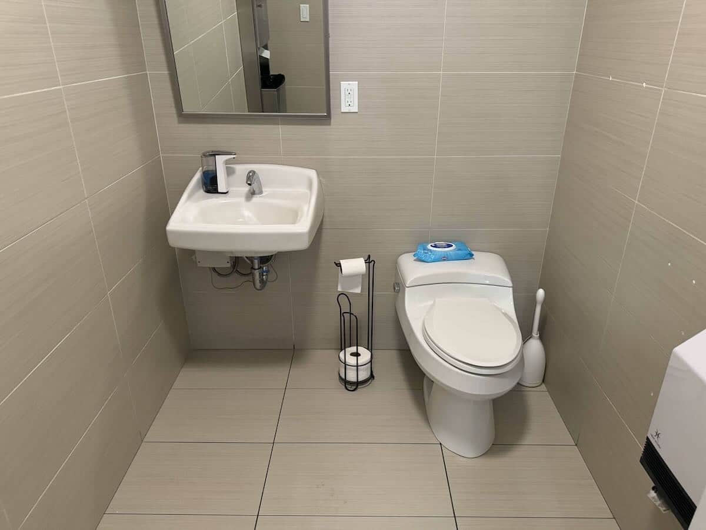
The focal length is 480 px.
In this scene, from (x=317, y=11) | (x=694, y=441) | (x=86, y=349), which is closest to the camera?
(x=694, y=441)

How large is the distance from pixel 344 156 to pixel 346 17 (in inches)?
19.0

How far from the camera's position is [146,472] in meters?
1.64

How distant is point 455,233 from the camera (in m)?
2.01

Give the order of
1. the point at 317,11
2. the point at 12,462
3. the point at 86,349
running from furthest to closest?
1. the point at 317,11
2. the point at 86,349
3. the point at 12,462

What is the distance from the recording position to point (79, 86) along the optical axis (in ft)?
4.37

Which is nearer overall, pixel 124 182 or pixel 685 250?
pixel 685 250

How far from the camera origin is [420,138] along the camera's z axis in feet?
6.02

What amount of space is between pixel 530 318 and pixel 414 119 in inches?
41.0

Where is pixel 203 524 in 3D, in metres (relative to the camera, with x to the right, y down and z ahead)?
(-0.46, 0.79, 1.46)

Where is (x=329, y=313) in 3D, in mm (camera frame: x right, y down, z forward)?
(-110, 223, 2191)

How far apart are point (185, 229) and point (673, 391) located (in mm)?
1338

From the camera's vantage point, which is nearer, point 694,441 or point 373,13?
point 694,441

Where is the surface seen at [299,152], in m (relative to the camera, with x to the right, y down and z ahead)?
(-0.21, -0.44, 1.86)

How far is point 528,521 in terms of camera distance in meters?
1.47

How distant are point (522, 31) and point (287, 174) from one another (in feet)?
3.25

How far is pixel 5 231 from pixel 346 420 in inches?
50.8

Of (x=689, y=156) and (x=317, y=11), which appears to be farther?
(x=317, y=11)

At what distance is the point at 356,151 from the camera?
1854 mm

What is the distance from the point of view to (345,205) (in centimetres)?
195

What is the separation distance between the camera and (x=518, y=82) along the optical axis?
5.71 feet

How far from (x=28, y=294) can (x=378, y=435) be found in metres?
1.23

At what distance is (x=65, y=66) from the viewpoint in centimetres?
127
